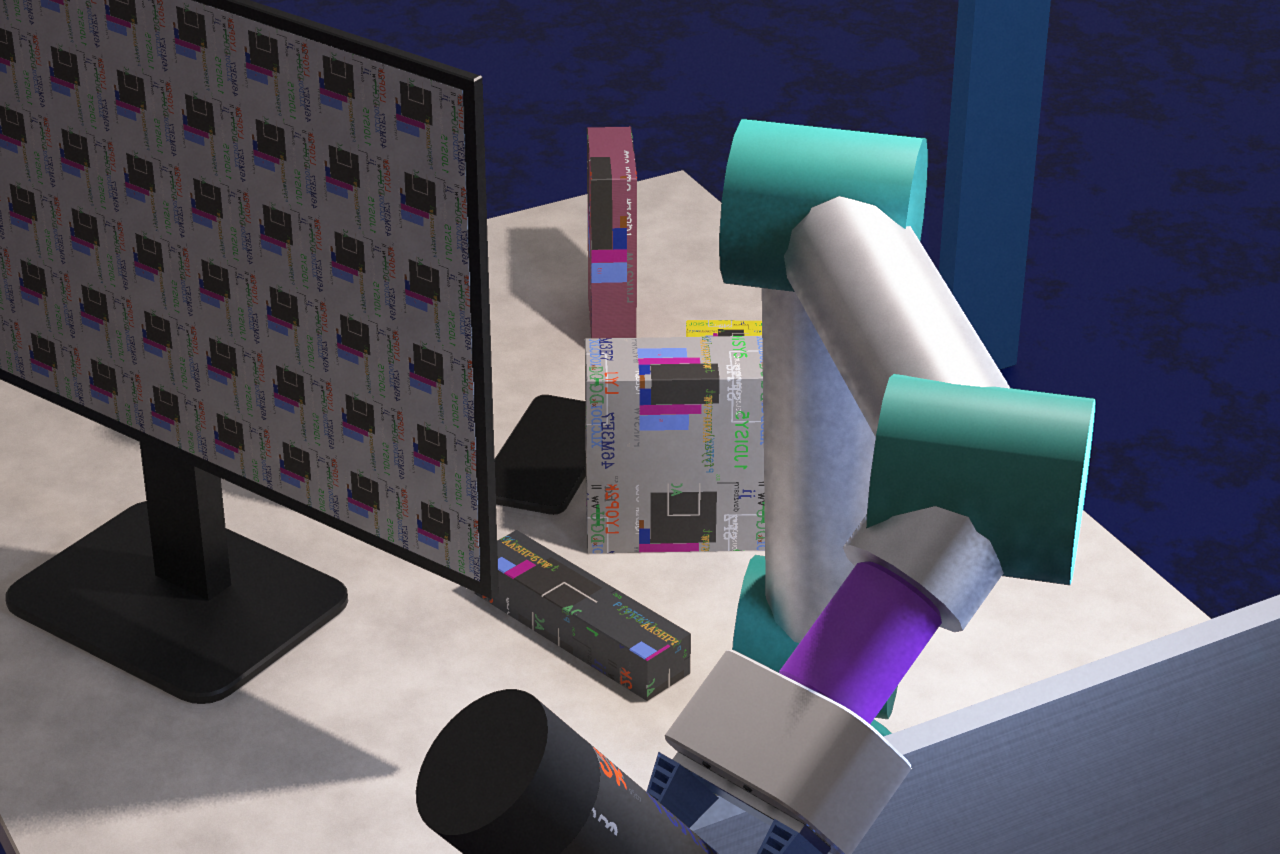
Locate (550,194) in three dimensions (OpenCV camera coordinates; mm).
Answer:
(-146, -378, 4360)

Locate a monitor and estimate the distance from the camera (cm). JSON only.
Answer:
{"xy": [244, 313], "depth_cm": 181.0}

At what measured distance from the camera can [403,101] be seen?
1626 millimetres

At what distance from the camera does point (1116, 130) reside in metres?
4.559

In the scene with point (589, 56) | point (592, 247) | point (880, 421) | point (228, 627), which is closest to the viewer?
point (880, 421)

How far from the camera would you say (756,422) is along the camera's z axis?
2014 millimetres

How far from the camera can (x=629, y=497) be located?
2.047 meters

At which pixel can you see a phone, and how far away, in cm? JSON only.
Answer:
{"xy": [543, 457], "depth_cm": 217.3}

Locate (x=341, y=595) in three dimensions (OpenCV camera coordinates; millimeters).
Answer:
(-224, 127, 2013)

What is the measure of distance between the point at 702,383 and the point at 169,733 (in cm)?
46.4

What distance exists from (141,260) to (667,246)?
73.4 centimetres

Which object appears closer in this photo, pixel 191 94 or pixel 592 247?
pixel 191 94

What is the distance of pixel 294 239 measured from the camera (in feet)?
5.722

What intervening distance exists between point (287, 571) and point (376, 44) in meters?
0.548

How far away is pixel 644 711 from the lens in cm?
191.5

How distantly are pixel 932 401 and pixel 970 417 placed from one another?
0.021 m

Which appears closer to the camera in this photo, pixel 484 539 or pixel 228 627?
pixel 484 539

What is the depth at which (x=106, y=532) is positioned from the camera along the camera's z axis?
208.0cm

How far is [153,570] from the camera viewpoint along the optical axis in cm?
203.9
